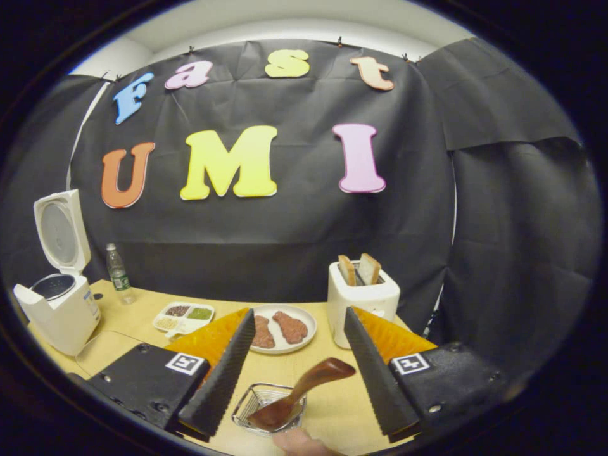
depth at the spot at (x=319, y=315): 52.3 centimeters.
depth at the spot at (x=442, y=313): 75.4 centimeters.
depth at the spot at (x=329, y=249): 70.0 centimeters.
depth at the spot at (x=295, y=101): 67.0 centimeters.
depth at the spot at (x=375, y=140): 68.1 centimeters.
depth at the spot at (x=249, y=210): 66.5 centimeters.
